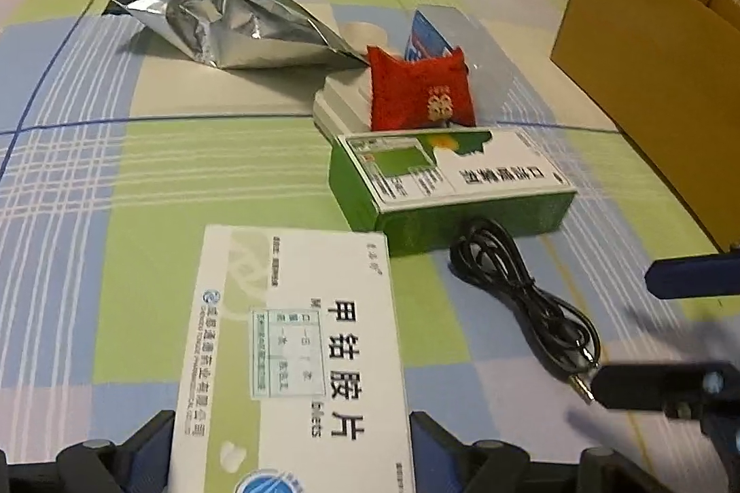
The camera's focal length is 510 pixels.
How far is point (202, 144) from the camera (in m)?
0.27
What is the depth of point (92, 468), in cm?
8.8
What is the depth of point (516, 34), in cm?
40.5
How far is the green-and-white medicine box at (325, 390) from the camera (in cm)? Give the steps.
Physical span ≈ 6.5 cm
Edge pixels: (179, 391), (404, 390)
Span in the image = √((404 - 179)² + (391 - 390)²) = 225 px
Depth = focal length × physical span / span in the image = 510 × 6.5 / 225 = 14.7 cm
